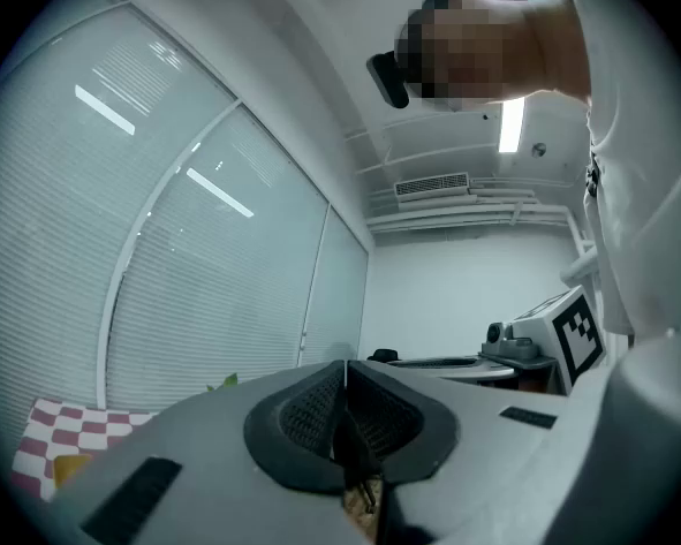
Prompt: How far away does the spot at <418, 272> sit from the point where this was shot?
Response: 7.0 feet.

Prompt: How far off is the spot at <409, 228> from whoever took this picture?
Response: 7.4 feet.

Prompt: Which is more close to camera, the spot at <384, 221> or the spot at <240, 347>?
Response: The spot at <240, 347>.

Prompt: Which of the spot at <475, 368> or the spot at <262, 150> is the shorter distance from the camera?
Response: The spot at <475, 368>.

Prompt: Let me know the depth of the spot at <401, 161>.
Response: 6.9 feet.

